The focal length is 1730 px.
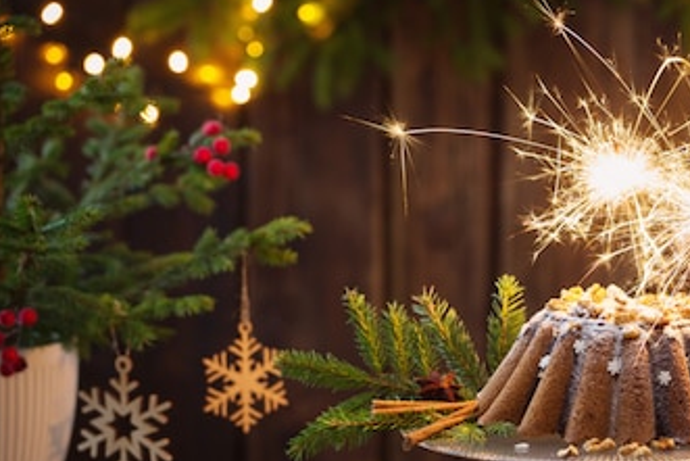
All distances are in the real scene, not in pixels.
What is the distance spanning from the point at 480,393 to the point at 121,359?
1.95ft

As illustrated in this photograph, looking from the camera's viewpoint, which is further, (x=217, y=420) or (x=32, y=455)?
(x=217, y=420)

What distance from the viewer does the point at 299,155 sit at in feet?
8.89

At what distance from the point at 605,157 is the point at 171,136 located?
66 cm

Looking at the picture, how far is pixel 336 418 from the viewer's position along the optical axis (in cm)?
182

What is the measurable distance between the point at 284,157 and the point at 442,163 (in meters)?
0.25

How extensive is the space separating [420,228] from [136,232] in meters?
0.46

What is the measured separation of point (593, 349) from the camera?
1731mm

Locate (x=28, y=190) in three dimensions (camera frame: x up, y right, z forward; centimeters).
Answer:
(6, -45, 248)

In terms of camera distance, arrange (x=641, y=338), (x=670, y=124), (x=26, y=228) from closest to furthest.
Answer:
(x=641, y=338), (x=26, y=228), (x=670, y=124)

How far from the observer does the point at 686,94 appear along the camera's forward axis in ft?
8.26

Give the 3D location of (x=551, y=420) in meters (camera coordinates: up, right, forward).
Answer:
(-0.19, 0.21, 1.74)

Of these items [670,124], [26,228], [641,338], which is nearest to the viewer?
[641,338]

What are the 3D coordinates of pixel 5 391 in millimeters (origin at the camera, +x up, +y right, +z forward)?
(-206, -434, 2238)

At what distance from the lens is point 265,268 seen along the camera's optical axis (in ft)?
9.00

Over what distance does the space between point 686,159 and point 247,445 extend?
43.7 inches

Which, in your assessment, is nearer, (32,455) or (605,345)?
(605,345)

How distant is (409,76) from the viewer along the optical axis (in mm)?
2641

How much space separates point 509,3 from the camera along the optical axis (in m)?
2.58

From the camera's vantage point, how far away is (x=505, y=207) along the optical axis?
2.62 m

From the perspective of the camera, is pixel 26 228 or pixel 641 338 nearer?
pixel 641 338

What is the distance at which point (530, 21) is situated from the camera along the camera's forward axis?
8.44 feet

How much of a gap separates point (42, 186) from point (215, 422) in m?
0.55
